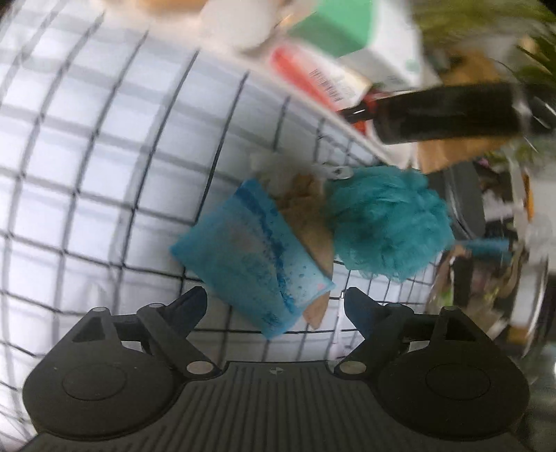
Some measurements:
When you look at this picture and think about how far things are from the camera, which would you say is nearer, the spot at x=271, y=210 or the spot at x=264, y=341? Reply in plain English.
Of the two, the spot at x=271, y=210 and the spot at x=264, y=341, the one nearest the camera is the spot at x=271, y=210.
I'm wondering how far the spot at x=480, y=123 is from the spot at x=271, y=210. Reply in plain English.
The vector from the spot at x=271, y=210 to the spot at x=480, y=123 has a length of 23.9 centimeters.
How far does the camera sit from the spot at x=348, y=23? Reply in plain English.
The spot at x=348, y=23 lies at roughly 14.0 centimeters from the camera.
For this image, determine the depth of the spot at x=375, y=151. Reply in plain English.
The spot at x=375, y=151 sits 28.2 centimeters from the camera.
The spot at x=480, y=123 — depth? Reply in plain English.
The spot at x=480, y=123 sits 18.8 centimeters from the camera.
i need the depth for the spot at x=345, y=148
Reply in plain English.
Measured from the camera, the spot at x=345, y=148 is 26.0 centimeters away.
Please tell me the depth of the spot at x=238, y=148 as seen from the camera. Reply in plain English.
As far as I can tell, the spot at x=238, y=148 is 18.9 centimeters from the camera.
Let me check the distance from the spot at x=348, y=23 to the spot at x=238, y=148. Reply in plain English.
The vector from the spot at x=348, y=23 to the spot at x=238, y=148 has a length of 13.2 centimeters.
